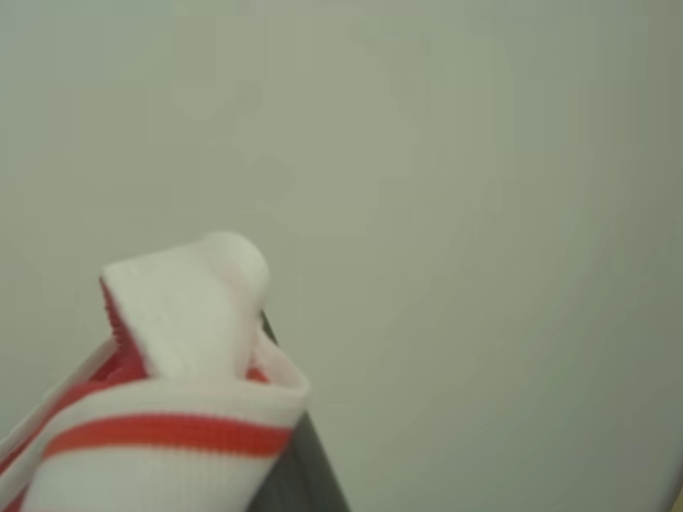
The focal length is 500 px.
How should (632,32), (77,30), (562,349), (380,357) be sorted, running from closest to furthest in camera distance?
1. (77,30)
2. (632,32)
3. (380,357)
4. (562,349)

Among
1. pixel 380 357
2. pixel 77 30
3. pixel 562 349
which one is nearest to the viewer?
pixel 77 30

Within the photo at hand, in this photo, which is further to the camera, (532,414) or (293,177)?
(532,414)

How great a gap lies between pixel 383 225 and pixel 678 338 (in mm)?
485

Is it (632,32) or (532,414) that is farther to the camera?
(532,414)

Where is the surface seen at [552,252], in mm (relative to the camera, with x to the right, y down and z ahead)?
(277, -3, 720)

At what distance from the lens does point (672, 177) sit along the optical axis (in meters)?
0.754

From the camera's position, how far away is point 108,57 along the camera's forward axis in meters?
0.474

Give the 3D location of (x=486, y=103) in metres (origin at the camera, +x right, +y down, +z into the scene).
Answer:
(0.166, -0.178, 0.631)

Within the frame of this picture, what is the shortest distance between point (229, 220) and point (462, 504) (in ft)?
1.830

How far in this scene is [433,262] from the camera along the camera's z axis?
0.661 metres

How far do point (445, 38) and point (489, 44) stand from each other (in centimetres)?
5.2

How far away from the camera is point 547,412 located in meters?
0.780

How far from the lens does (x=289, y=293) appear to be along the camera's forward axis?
0.594 m

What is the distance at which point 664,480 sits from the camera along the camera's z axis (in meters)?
0.862

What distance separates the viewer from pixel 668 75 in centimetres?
60.9

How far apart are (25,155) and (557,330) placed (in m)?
0.723

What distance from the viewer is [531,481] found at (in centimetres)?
79.4

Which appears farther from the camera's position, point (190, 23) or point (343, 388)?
point (343, 388)

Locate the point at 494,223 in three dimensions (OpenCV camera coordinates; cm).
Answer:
(19.1, -4.1, 67.9)

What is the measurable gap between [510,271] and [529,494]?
36.7cm

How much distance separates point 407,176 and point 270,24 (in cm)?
23.3

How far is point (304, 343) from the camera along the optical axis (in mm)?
610
